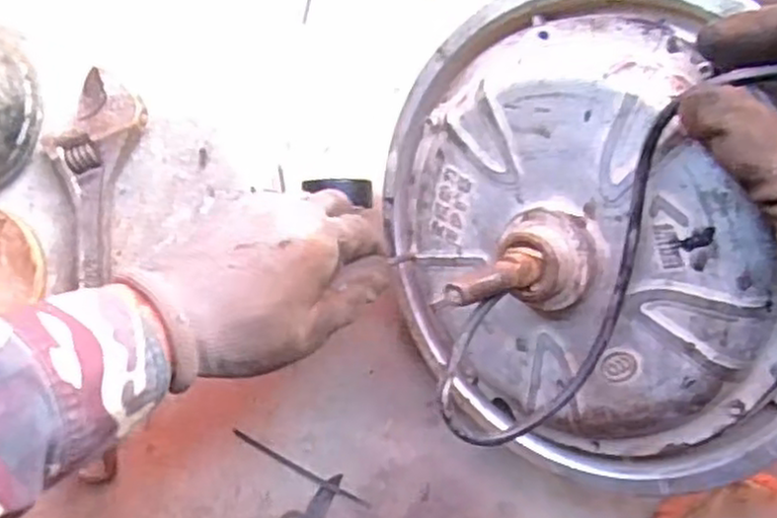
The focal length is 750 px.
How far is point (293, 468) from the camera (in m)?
0.529
